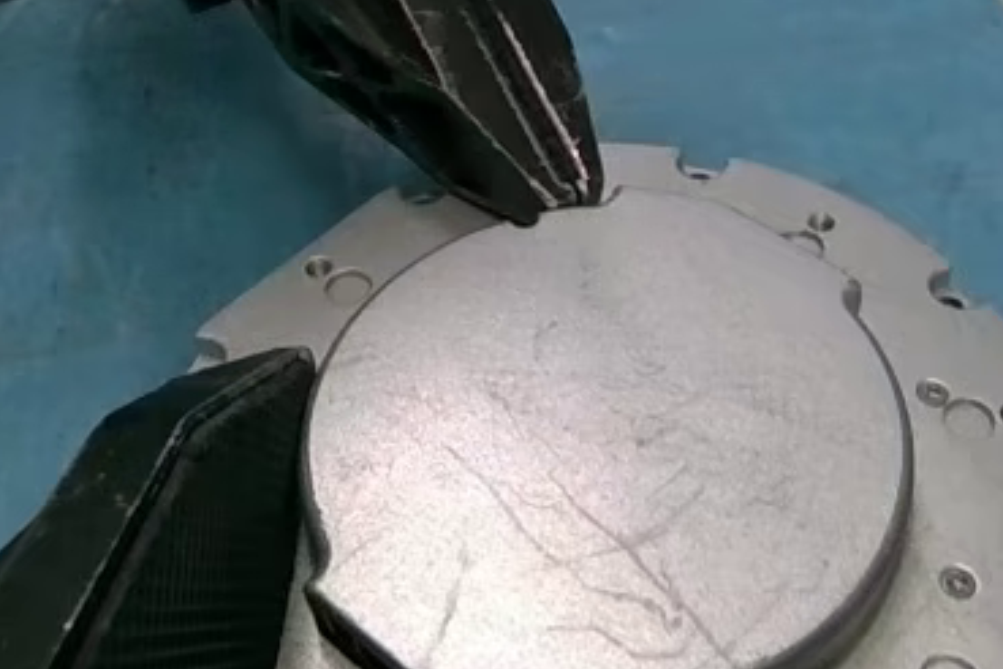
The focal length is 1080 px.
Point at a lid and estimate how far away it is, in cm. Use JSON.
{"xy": [607, 455], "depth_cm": 9.1}
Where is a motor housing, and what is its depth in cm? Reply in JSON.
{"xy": [974, 605], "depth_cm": 8.7}
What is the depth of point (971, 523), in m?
0.093
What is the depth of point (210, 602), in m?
0.075
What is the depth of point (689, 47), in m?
0.212
